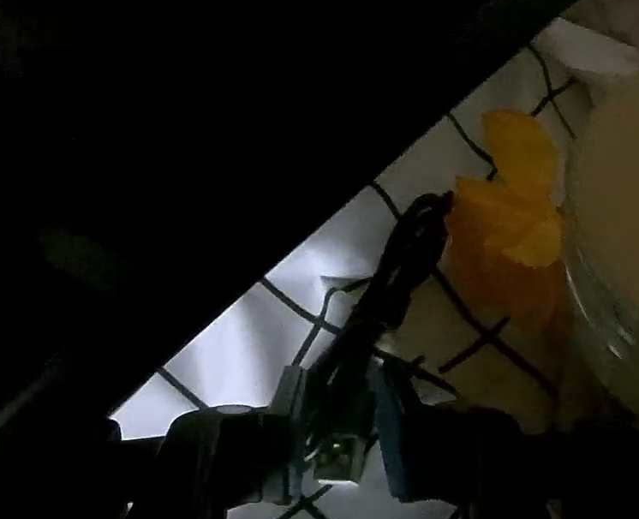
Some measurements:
Operator: depth of pixel (505, 207)
In cm, please.
Robot: ~16.1 cm
Operator: Can you tell how far pixel (626, 50) is from the camera? In cm, please.
Robot: ~19.0 cm
Operator: camera to pixel (615, 379) distance pls
In cm, please.
Robot: ~8.7 cm
Operator: Going by depth from the camera, is pixel (492, 207) the nearer one relative to pixel (392, 223)?
Robot: yep
Operator: What's the z-distance of pixel (253, 360) from the camera? In cm, please.
Robot: ~18.2 cm
Operator: What's the distance to pixel (523, 297) from the camera position? In cm, please.
Robot: ~17.2 cm
Operator: Measure the straight-line distance from pixel (392, 223) to pixel (253, 360). In cm, please.
Robot: ~5.7 cm
